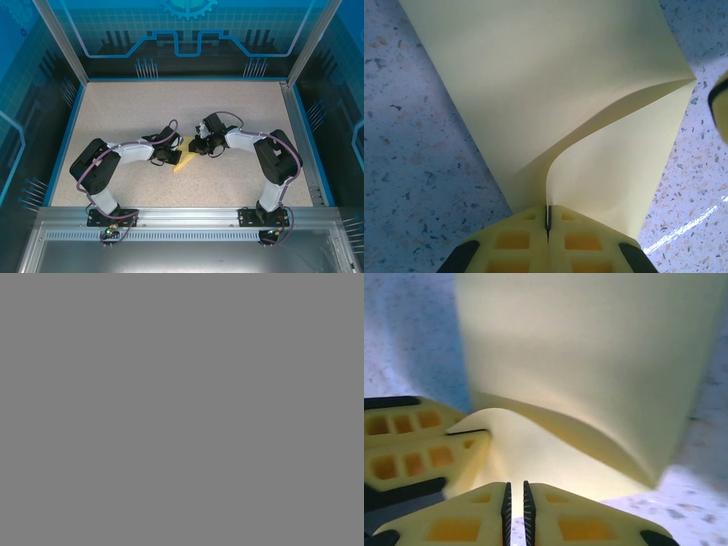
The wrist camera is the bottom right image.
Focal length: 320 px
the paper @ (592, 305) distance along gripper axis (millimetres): 34
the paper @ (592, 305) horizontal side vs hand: right
